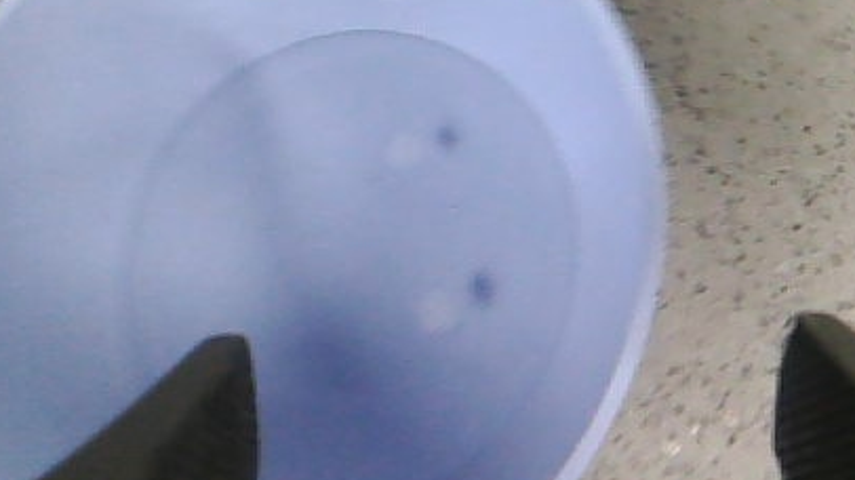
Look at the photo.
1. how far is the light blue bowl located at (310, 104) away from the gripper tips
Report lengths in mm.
147mm
